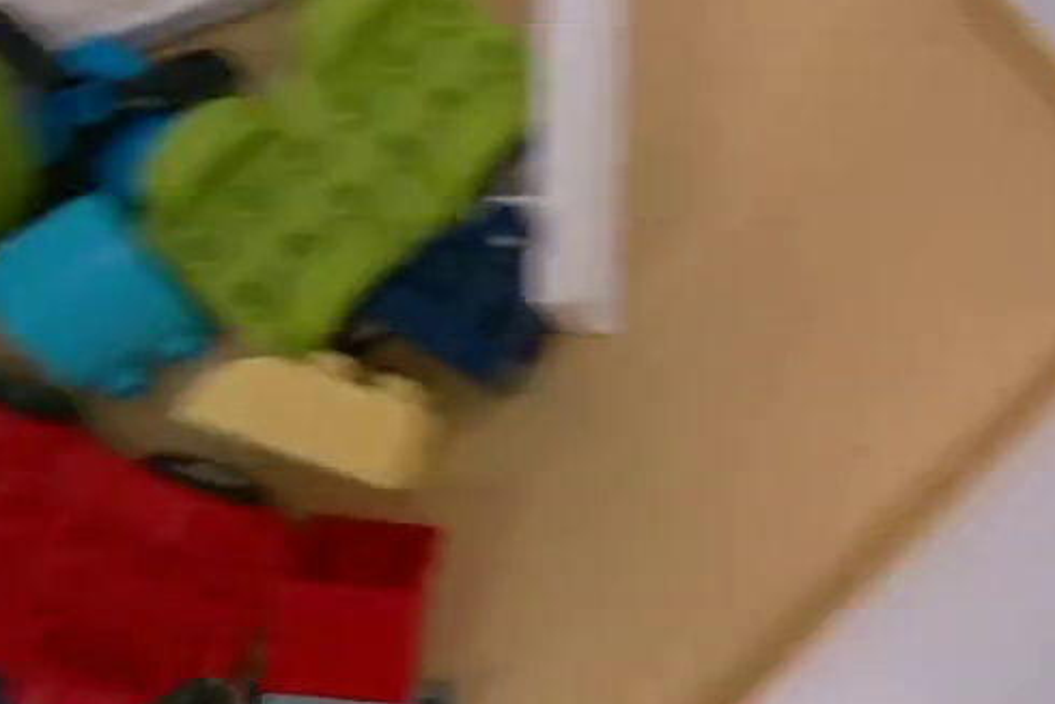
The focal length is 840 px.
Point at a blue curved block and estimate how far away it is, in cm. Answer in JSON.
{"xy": [72, 289], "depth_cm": 18.1}
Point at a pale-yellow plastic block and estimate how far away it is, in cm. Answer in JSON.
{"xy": [315, 412], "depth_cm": 18.0}
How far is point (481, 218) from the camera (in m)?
0.187
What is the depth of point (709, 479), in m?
0.220
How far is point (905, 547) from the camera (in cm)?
22.4
